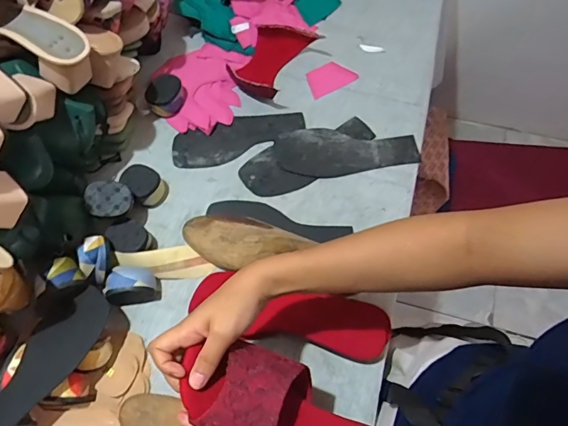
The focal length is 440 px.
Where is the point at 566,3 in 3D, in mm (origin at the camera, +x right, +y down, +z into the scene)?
(822, -611, 1356)

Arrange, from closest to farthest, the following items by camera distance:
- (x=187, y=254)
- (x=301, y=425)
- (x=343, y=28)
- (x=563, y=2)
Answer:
(x=301, y=425)
(x=187, y=254)
(x=343, y=28)
(x=563, y=2)

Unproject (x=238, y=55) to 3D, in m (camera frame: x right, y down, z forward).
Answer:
(-0.077, -0.269, 0.742)

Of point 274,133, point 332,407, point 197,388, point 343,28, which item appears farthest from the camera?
point 343,28

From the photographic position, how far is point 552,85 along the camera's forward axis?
5.106 feet

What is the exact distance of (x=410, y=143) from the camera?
0.675 m

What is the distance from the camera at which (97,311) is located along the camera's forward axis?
52.2 cm

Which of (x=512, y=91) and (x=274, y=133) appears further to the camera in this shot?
(x=512, y=91)

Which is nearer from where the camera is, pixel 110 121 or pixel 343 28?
pixel 110 121

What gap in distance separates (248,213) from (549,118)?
144.6 centimetres

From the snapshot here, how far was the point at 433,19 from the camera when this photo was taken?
747mm

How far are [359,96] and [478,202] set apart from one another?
838 millimetres

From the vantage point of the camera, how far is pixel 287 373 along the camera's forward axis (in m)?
0.384

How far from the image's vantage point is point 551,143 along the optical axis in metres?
1.654

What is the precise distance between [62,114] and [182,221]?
8.38 inches

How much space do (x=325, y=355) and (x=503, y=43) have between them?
1.341 metres

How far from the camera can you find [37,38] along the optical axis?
485 mm

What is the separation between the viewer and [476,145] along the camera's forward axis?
158.4 centimetres

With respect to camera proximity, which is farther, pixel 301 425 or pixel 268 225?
pixel 268 225

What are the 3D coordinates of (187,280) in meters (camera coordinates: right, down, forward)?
(-0.131, 0.092, 0.586)

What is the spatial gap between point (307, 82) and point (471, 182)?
0.865 meters

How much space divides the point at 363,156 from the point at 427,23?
0.273 m

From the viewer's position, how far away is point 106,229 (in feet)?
1.903
